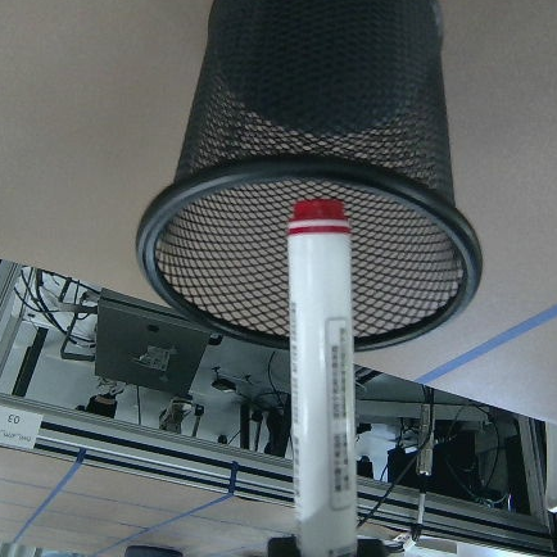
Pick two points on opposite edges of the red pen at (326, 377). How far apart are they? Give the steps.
Real size ~ 1.5 cm
Endpoints: (290, 379), (353, 377)
Apparent size = sqrt((353 - 290)**2 + (379 - 377)**2) = 63 px
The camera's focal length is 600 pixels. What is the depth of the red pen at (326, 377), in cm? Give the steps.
Depth = focal length * real size / apparent size = 600 * 1.5 / 63 = 14.3 cm
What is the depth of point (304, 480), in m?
0.14
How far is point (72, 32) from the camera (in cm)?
23.6
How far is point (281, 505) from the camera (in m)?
1.05
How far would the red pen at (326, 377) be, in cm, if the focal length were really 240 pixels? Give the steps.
Depth = focal length * real size / apparent size = 240 * 1.5 / 63 = 5.7 cm
